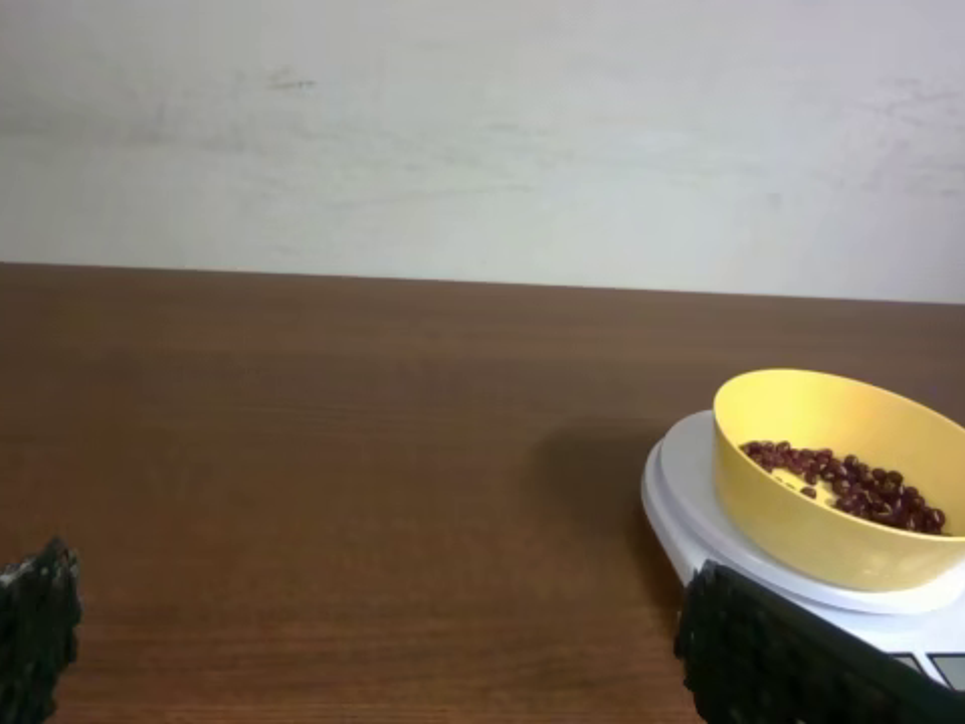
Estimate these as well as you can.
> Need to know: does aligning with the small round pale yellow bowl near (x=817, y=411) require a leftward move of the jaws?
no
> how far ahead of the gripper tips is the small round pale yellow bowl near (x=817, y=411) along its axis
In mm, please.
roughly 226 mm
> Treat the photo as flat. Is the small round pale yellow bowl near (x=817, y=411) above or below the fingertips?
above
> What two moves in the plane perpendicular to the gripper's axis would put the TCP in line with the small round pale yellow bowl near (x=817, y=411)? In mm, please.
right by 225 mm and down by 101 mm
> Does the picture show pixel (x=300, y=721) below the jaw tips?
yes
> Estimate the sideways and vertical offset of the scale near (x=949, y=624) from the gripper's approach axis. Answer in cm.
right by 24.4 cm and down by 15.4 cm
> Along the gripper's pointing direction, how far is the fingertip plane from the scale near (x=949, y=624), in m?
roughly 0.133 m
